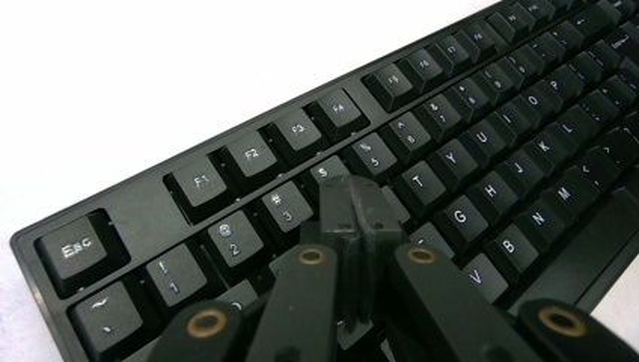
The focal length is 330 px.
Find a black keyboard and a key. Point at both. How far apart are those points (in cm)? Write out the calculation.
Black keyboard: pixel (484, 121), depth ~ 13.7 cm
Key: pixel (80, 249), depth ~ 9.1 cm
Offset across the image ~ 14.3 cm
Depth offset = 13.7 - 9.1 = 4.6 cm
Total distance = sqrt(offset across the image**2 + depth offset**2) = sqrt(14.3**2 + 4.6**2) = 15.0 cm
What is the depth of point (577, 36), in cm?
17.1
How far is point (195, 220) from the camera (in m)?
0.10
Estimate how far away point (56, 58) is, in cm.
13.7
